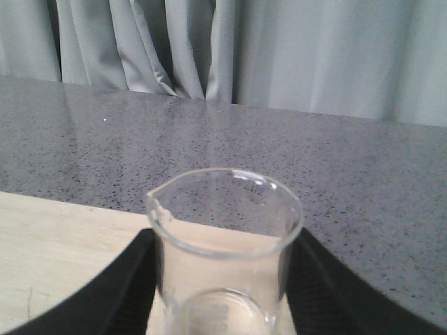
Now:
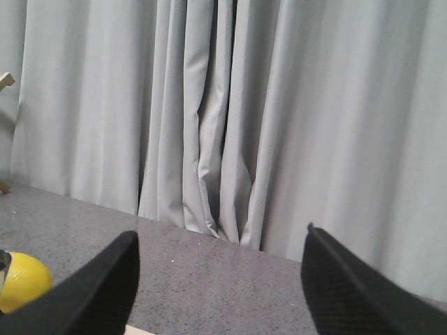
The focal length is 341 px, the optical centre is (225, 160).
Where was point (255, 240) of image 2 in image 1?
[226, 88]
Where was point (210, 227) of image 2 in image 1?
[161, 80]
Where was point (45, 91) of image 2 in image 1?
out of view
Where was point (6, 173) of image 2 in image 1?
out of view
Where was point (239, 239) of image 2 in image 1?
[204, 92]
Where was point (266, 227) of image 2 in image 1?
[238, 71]
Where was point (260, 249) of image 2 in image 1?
[234, 102]
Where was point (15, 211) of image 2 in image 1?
out of view
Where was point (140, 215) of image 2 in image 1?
[65, 81]
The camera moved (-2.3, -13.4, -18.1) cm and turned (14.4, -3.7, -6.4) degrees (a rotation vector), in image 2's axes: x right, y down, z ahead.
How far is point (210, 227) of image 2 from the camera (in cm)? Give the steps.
In image 1: (161, 80)
Lens distortion: small
Corrected for the turn = (161, 80) rotated by (-14.4, 3.7, 6.4) degrees = (189, 162)
Shift in y = 162 - 227 = -65 px
Pixels from centre = 162 - 160 = 2 px
Depth = (focal length × move down - pixels from centre × move ahead) / shift = (341 × (-13.4) - 2 × (-18.1)) / (-65) = (-4569.4 - (-36.2)) / (-65) = -4533.2 / (-65) = 69.7 cm
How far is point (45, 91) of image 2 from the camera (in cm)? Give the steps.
In image 1: out of view, so can't triangulate
Estimated depth ≈ 80.4 cm
